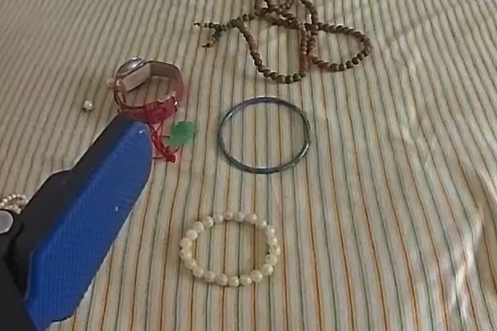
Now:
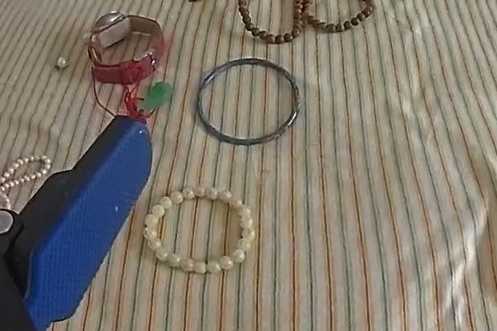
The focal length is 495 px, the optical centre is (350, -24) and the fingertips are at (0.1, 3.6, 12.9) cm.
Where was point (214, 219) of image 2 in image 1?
[243, 239]
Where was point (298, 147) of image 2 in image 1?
[312, 174]
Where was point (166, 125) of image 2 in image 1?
[192, 159]
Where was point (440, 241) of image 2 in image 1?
[442, 248]
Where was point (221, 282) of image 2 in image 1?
[253, 293]
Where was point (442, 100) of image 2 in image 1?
[437, 127]
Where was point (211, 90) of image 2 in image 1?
[230, 126]
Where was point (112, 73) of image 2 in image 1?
[138, 114]
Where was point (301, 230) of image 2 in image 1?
[320, 245]
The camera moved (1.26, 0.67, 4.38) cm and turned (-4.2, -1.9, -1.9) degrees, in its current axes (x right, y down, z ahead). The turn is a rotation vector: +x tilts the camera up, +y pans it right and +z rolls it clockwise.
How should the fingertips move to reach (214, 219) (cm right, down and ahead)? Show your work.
Same point in image 1: (243, 239)
Lens distortion: large, but it has little effect on this depth
With the camera's turn undone = (243, 239) rotated by (4.2, 1.9, 1.9) degrees = (256, 189)
Disparity in x = 256 - 214 = 42 px
Pixels from centre = 256 - 350 = -94 px
Depth = (focal length · move right - pixels from centre · move ahead) / disparity = (495 · 1.26 - (-94) · 4.38) / 42 = (623.7 - (-411.72)) / 42 = 1035.42 / 42 = 24.7 cm
Right of the camera ≈ -7.7 cm
Down from the camera ≈ 13.7 cm
From the fingertips = (right, down, depth) - fingertips = (-7.7, 13.7, 24.7) - (0.1, 3.6, 12.9) = (-7.8, 10.1, 11.8) cm
Between the fingers? no
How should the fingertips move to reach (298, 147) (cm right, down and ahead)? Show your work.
Same point in image 1: (312, 174)
Lens distortion: large, but it has little effect on this depth
With the camera's turn undone = (312, 174) rotated by (4.2, 1.9, 1.9) degrees = (323, 132)
Disparity in x = 323 - 298 = 25 px
Pixels from centre = 323 - 350 = -27 px
Depth = (focal length · move right - pixels from centre · move ahead) / disparity = (495 · 1.26 - (-27) · 4.38) / 25 = (623.7 - (-118.26)) / 25 = 741.96 / 25 = 29.7 cm
Right of the camera ≈ -3.3 cm
Down from the camera ≈ 10.8 cm
From the fingertips = (right, down, depth) - fingertips = (-3.3, 10.8, 29.7) - (0.1, 3.6, 12.9) = (-3.4, 7.2, 16.8) cm
Between the fingers? no
